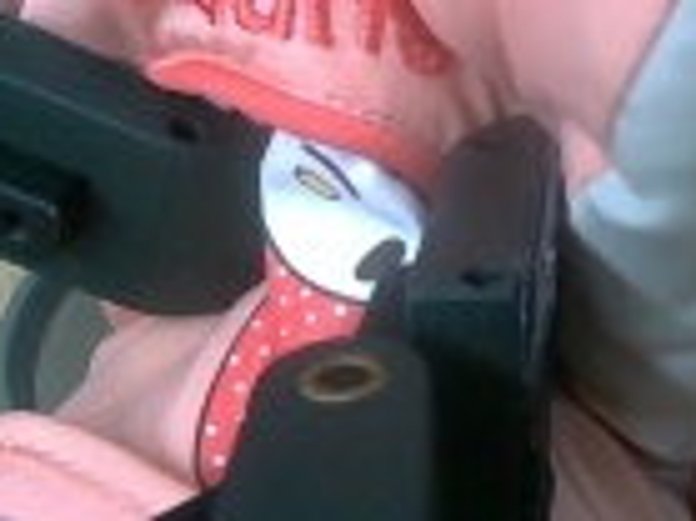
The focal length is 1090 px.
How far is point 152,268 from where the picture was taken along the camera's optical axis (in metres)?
0.102

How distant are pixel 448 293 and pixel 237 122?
3.3 centimetres

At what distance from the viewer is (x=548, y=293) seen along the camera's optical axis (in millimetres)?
79

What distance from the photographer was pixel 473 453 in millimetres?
74

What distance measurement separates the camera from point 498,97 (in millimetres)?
95

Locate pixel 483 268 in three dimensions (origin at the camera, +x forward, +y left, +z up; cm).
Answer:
(7.3, -0.9, -0.1)

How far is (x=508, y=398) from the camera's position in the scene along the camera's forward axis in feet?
0.236

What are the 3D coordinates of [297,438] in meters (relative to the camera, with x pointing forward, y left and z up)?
(0.062, 0.002, -0.010)

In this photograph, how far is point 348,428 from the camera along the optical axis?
0.063 metres

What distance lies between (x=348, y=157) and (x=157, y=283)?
0.021 metres

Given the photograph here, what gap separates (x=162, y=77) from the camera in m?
0.098

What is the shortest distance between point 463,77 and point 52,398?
0.748 feet

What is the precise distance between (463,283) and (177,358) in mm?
40

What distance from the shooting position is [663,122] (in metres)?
0.073

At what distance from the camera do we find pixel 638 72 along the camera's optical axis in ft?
0.240

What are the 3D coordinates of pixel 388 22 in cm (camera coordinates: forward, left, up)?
(9.2, -0.4, 2.0)
